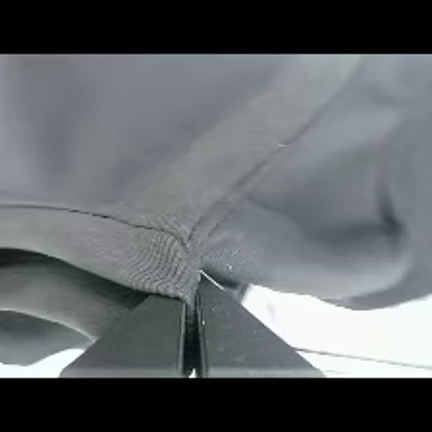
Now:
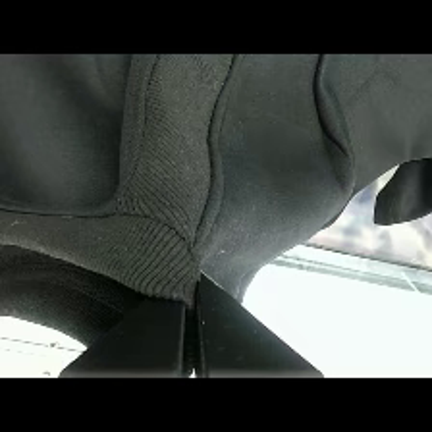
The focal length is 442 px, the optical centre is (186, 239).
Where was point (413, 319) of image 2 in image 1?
out of view
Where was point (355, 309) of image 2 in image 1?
out of view
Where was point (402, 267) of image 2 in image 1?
out of view
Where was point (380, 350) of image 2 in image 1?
out of view
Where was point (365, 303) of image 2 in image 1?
out of view
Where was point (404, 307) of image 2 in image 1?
out of view
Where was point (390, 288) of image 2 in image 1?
out of view
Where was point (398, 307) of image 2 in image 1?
out of view
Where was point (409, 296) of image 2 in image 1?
out of view
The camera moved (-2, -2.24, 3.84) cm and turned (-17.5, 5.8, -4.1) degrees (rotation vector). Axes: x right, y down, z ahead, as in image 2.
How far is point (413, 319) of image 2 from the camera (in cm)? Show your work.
Same point in image 1: out of view, so can't triangulate
Depth ≈ 46.0 cm
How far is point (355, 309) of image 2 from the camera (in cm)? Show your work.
Same point in image 1: out of view, so can't triangulate
Depth ≈ 45.9 cm
